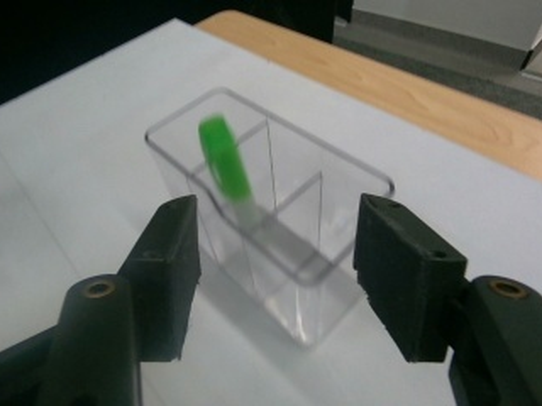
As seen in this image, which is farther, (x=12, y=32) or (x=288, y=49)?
(x=12, y=32)

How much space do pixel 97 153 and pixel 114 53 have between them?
20.6 centimetres

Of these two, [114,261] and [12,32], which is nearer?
[114,261]

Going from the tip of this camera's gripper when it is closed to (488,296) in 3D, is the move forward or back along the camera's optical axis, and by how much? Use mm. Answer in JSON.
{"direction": "back", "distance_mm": 45}

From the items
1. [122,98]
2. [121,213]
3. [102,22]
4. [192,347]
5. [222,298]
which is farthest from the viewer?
[102,22]

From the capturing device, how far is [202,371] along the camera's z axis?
0.713 feet

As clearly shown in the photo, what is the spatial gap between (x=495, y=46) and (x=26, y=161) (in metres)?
1.909

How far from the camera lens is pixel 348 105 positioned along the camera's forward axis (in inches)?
14.79

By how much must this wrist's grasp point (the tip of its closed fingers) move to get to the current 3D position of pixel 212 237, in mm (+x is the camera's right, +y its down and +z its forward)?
(-36, 15, 108)

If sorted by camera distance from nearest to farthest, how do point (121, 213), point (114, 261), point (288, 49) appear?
point (114, 261), point (121, 213), point (288, 49)

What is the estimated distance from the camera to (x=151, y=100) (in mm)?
409

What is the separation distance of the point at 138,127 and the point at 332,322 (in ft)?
0.919

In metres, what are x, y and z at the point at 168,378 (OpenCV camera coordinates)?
(-0.061, 0.105, 0.215)

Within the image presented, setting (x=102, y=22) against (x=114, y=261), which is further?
(x=102, y=22)

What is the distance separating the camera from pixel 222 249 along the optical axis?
22.1 cm

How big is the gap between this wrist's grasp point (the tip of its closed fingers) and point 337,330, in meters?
0.143

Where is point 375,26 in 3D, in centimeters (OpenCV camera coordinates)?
(54.5, -93.3, 197.3)

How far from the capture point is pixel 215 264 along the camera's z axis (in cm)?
26.6

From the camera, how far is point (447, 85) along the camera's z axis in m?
1.670

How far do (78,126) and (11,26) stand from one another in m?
0.433

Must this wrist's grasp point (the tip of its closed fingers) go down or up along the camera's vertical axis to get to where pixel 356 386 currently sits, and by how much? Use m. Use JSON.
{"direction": "down", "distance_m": 0.096}

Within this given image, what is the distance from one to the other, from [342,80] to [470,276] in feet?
0.906

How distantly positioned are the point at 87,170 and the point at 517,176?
1.230ft

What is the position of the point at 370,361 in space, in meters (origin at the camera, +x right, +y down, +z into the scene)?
(0.057, 0.091, 0.216)

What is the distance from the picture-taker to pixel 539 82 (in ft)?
5.190

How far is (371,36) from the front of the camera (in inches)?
78.84

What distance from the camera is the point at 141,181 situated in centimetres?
32.8
